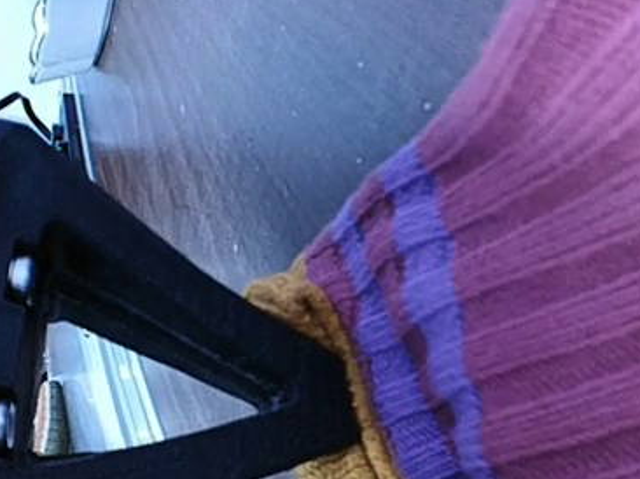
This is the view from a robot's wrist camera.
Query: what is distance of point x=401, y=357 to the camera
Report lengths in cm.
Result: 9.5 cm
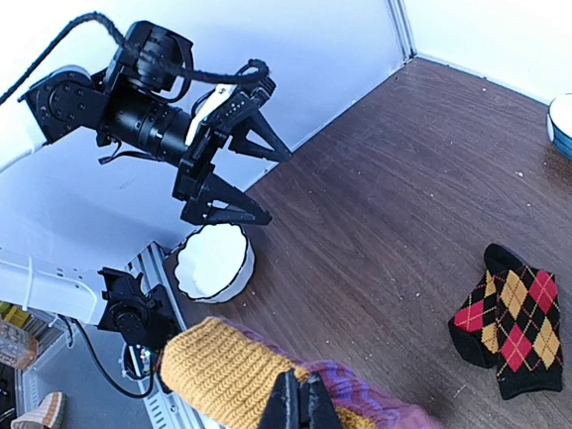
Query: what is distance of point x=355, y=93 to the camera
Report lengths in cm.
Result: 71.2 cm
